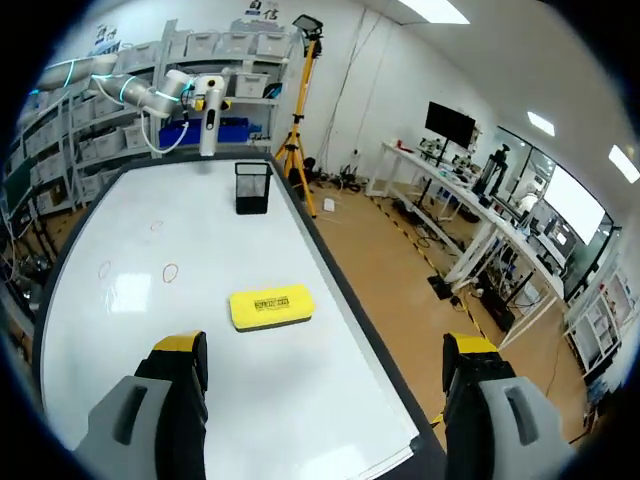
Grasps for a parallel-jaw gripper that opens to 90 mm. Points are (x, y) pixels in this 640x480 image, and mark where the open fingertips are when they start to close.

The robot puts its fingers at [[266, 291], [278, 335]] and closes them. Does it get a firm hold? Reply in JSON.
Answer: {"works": true}

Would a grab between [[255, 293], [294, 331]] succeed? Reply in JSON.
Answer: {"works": true}

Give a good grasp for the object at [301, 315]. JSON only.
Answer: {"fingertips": [[266, 288], [281, 339]]}

